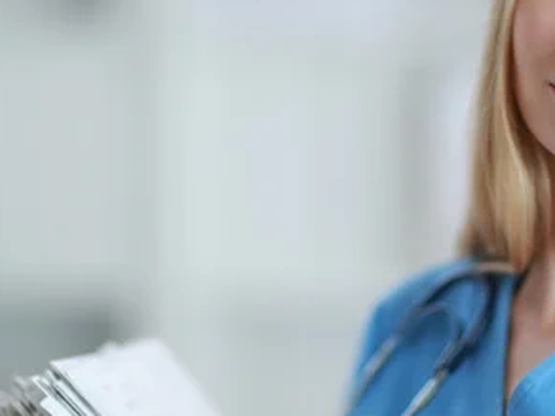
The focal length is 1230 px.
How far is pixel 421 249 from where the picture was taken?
2.05 m

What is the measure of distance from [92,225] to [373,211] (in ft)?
1.68

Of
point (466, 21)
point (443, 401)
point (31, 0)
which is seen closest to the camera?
point (443, 401)

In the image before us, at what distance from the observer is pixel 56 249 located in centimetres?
225

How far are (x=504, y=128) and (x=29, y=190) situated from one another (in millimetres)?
1324

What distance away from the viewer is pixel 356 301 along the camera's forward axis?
6.85ft

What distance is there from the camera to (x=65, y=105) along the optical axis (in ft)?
7.25

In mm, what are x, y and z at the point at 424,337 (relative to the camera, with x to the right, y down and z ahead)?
(146, 128, 1219)

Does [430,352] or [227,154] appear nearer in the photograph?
[430,352]

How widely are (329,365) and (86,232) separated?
494 millimetres

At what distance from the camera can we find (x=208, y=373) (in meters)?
2.18

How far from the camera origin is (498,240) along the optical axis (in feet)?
3.90

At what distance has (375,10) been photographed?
2.04 meters

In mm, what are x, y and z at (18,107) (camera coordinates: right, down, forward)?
(-463, -181, 2246)

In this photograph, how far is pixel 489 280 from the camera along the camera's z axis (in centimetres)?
117

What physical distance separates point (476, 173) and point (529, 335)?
0.22 meters

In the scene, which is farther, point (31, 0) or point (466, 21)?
point (31, 0)

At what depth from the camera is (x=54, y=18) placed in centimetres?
229

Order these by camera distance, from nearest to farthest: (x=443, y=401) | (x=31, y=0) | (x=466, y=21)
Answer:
(x=443, y=401) < (x=466, y=21) < (x=31, y=0)

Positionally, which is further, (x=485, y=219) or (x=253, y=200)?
(x=253, y=200)

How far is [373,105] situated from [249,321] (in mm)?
452

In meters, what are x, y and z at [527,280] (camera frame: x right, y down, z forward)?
(0.23, 0.07, 1.14)

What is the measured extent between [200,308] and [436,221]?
17.4 inches
